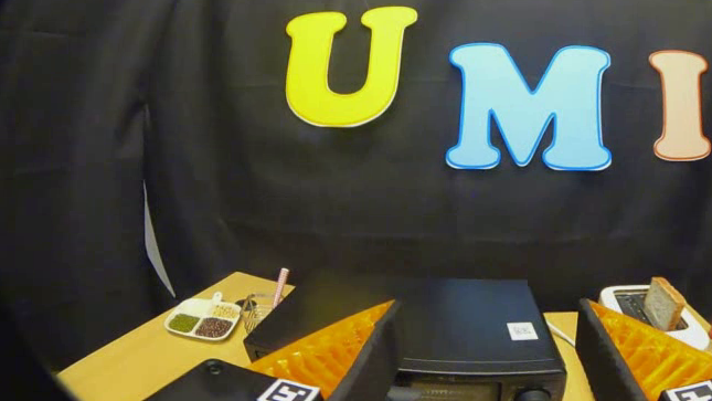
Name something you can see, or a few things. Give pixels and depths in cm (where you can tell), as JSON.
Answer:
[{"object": "toaster oven", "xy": [459, 362], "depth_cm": 30.5}, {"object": "divided dish", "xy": [203, 319]}]

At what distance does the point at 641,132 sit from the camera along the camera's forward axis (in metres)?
0.557

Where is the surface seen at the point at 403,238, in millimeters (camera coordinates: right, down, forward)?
(98, 91, 754)

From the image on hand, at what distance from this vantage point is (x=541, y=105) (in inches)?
24.46

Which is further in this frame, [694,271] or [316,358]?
[694,271]

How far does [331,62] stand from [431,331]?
0.661 m

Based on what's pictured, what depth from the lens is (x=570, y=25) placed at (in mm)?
573

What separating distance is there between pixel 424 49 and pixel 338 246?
0.525 m

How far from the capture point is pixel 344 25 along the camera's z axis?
0.736 m

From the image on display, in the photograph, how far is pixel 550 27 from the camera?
58.8 cm

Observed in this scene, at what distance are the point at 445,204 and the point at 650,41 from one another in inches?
25.43

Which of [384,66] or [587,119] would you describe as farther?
[384,66]

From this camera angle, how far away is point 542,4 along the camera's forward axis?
58.4 cm

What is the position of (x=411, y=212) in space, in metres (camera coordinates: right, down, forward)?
(0.115, 0.029, 0.740)

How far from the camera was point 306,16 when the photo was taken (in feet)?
2.480

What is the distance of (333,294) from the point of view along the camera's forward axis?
473 millimetres

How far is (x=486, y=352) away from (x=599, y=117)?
0.597 m
